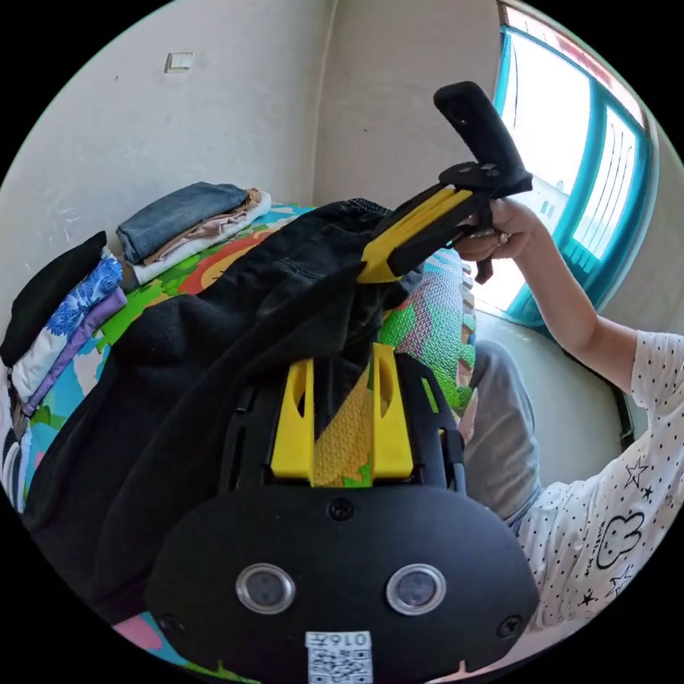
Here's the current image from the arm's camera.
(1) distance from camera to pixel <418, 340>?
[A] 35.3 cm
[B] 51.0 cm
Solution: [A] 35.3 cm
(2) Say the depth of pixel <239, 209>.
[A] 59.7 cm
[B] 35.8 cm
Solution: [A] 59.7 cm
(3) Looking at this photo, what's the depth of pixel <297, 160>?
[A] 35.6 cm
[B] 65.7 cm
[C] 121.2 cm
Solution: [C] 121.2 cm
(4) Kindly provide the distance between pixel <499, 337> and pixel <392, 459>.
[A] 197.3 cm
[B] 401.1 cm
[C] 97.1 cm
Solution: [A] 197.3 cm
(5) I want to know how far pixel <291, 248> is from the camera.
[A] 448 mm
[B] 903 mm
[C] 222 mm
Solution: [A] 448 mm
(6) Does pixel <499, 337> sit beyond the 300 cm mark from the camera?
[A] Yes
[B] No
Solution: [B] No
